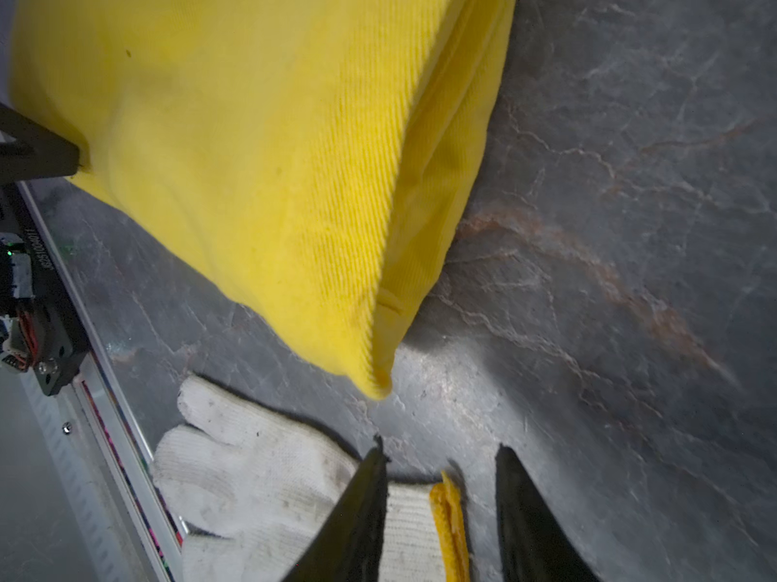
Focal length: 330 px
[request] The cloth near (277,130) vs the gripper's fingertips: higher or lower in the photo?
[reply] higher
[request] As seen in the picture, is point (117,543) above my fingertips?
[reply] no
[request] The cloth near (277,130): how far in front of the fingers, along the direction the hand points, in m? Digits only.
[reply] 0.048
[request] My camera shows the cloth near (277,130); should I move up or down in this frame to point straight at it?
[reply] up
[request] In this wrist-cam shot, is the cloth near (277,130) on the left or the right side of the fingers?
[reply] left
